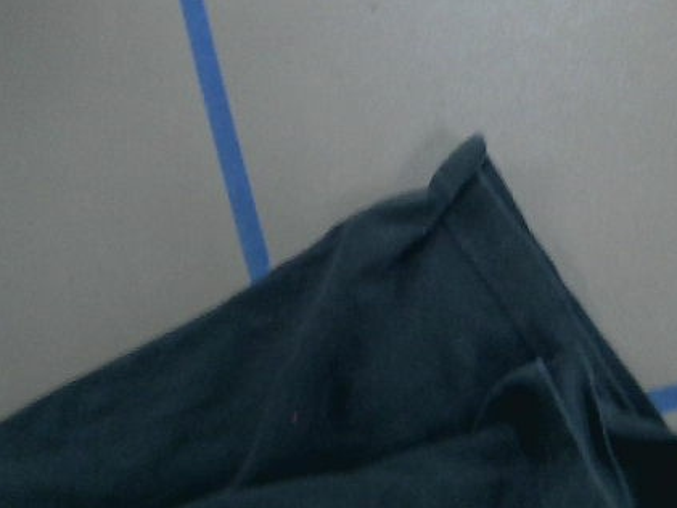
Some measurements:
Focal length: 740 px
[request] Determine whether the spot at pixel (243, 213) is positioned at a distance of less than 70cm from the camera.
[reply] yep
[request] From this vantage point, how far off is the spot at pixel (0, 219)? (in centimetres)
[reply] 31.5cm
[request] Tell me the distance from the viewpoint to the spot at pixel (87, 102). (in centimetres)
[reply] 32.1cm
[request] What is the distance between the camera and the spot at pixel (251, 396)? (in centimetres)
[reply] 28.7cm
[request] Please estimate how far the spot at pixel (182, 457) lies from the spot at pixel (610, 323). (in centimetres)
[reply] 17.4cm
